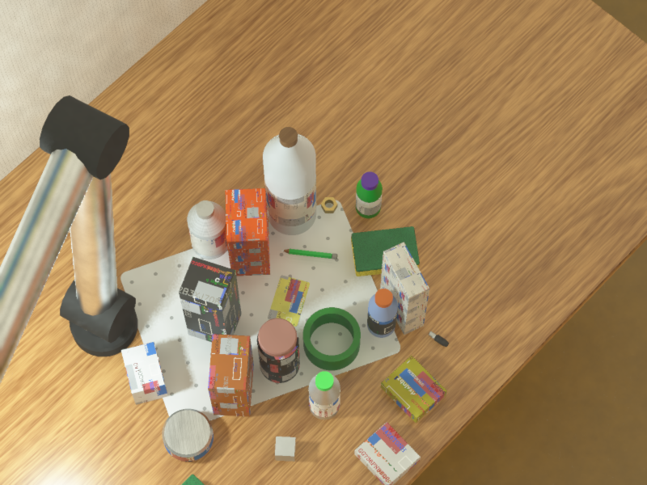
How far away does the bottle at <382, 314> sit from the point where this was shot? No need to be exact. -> about 2.7 m
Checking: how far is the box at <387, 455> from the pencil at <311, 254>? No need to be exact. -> about 0.4 m
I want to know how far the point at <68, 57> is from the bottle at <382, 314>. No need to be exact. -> about 0.7 m
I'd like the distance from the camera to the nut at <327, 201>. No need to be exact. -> about 2.9 m
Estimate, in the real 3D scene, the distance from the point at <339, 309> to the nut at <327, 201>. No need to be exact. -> about 0.2 m
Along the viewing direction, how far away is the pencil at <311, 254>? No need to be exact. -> about 2.9 m
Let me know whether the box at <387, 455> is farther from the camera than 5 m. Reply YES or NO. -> NO
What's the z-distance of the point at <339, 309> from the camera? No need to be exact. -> about 2.8 m
